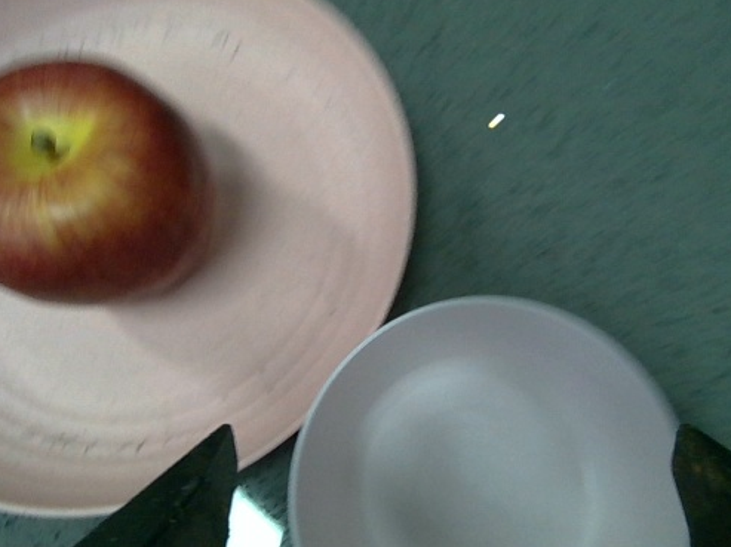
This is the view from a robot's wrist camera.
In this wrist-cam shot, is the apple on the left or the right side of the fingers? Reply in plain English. The answer is left.
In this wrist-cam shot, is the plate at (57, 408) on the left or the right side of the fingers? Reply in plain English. The answer is left.
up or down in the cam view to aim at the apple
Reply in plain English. Up from the camera's view.
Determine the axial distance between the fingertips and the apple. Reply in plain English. 8.6 cm from the fingertips.
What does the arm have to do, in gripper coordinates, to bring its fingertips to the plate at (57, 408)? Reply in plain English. Shift 13.7 cm left, 7.5 cm down and 9.8 cm forward.
